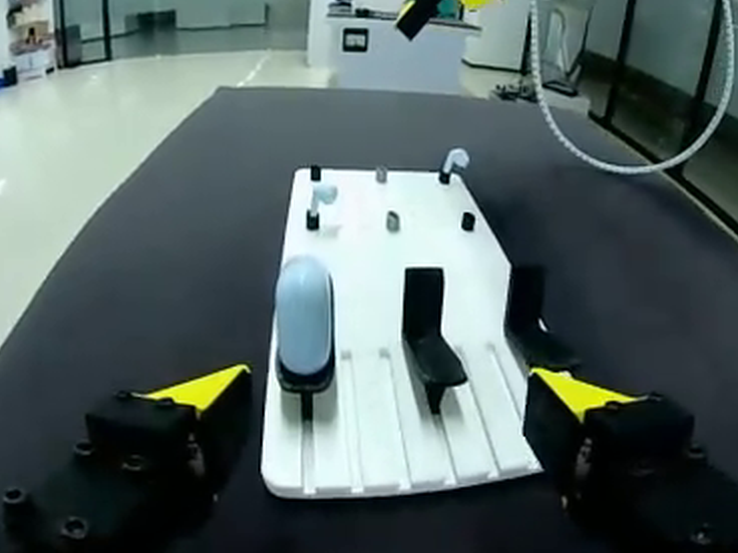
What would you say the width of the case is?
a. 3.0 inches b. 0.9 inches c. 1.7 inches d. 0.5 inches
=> b
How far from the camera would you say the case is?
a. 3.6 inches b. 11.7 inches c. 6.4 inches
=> c
